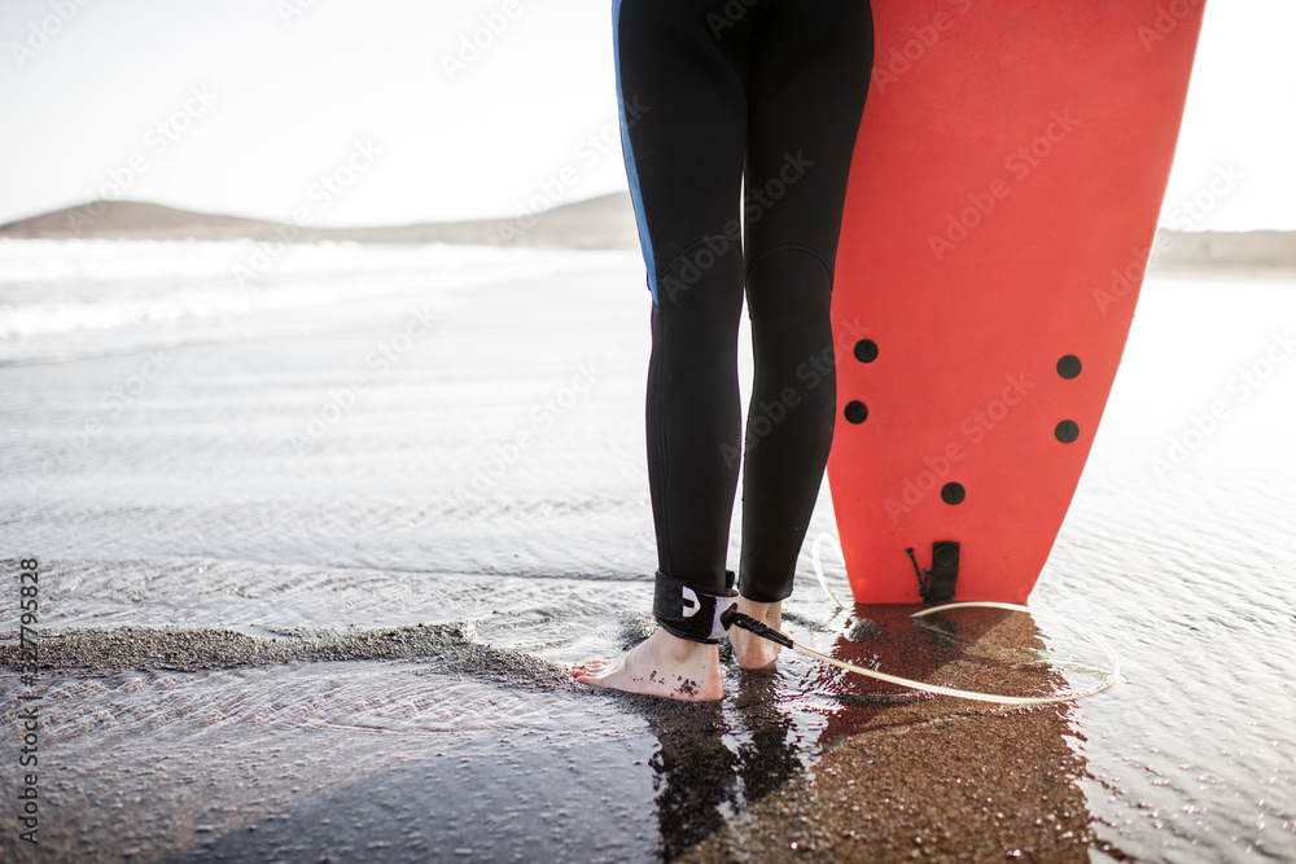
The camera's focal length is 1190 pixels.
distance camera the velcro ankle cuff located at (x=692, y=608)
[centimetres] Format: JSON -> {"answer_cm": 131.9}
